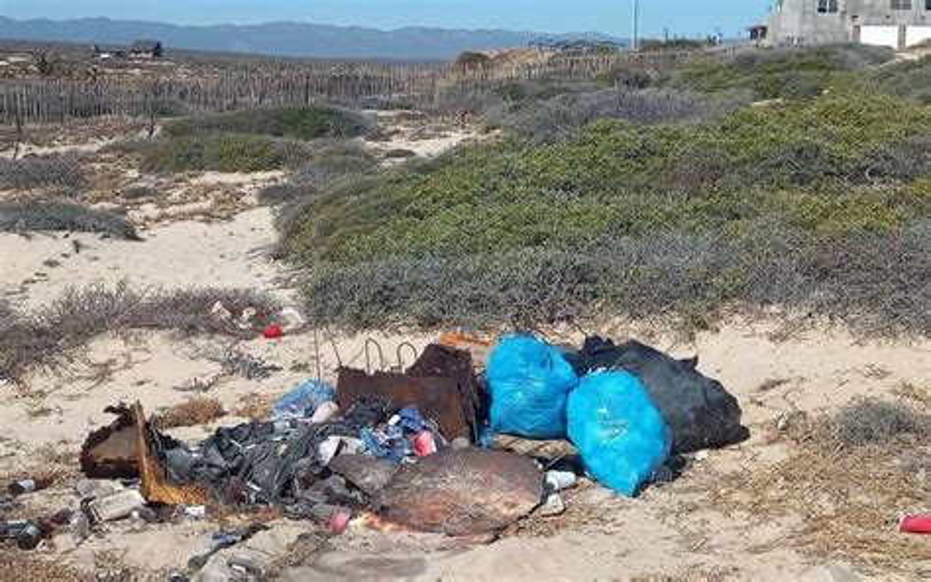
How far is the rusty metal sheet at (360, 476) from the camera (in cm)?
602.3
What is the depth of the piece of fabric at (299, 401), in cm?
703.9
